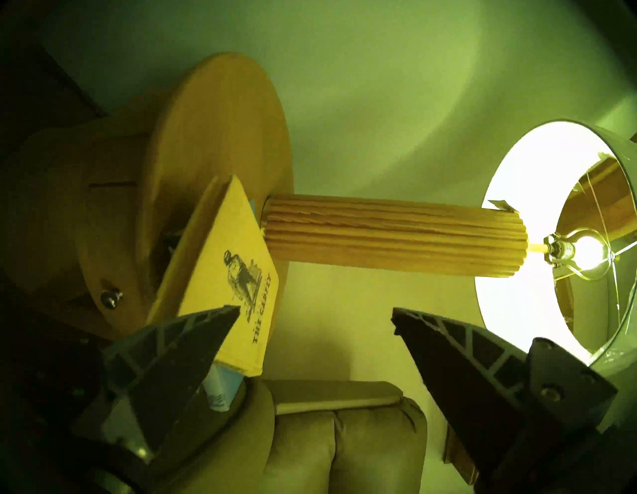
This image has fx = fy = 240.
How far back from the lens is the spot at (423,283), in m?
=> 1.186
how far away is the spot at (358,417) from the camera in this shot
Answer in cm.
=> 64.0
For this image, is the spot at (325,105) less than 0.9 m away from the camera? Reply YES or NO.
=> YES
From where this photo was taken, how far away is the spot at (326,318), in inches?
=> 46.1
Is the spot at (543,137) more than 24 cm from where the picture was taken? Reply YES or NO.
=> YES
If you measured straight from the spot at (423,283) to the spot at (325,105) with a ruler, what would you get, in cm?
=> 96.2
